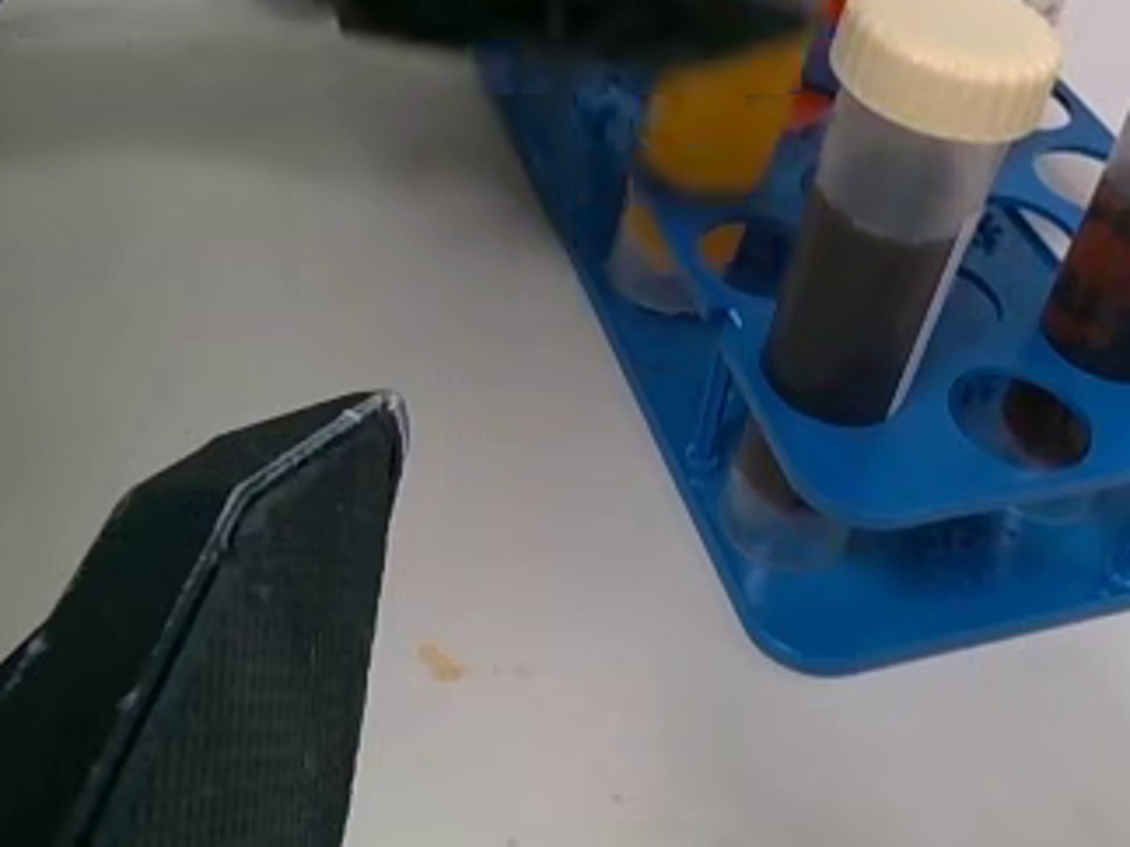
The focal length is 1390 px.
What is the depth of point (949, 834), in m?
0.24
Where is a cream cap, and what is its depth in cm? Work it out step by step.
Location: (942, 50)
Endpoints: (845, 21), (1051, 89)
Size in the image = sqrt((1051 - 845)^2 + (89 - 21)^2) = 217 px
Physical size ≈ 3.3 cm
Depth = focal length * physical size / size in the image = 1390 * 3.3 / 217 = 21.1 cm
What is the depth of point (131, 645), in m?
0.06
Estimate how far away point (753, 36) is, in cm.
26.3
